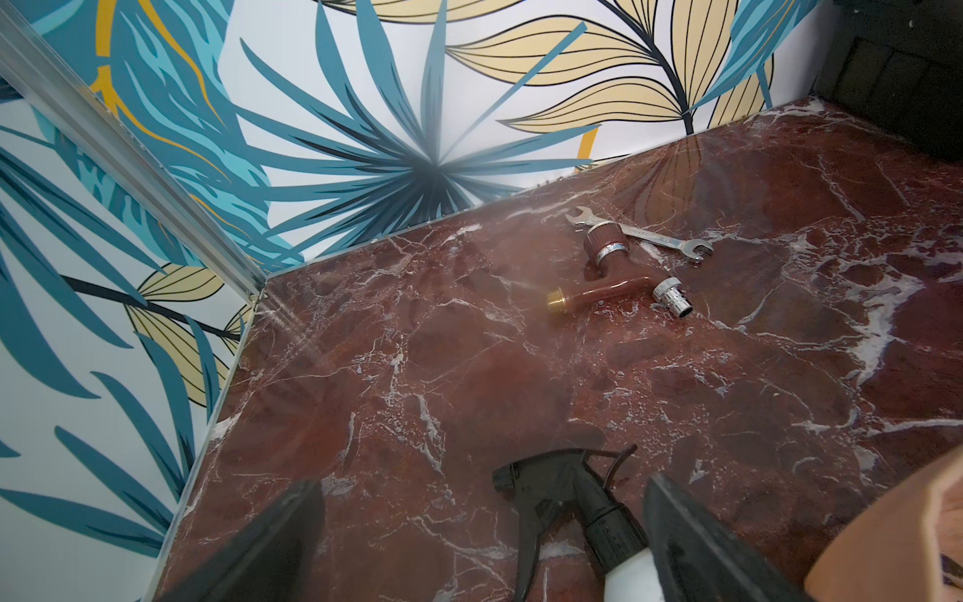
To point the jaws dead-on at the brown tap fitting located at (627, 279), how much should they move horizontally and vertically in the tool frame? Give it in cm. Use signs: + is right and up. [12.9, -3.2]
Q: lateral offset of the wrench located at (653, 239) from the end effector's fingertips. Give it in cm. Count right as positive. 17.5
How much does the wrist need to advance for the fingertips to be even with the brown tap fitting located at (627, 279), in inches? 8.3
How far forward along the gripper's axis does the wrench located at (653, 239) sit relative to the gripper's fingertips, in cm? 26.8
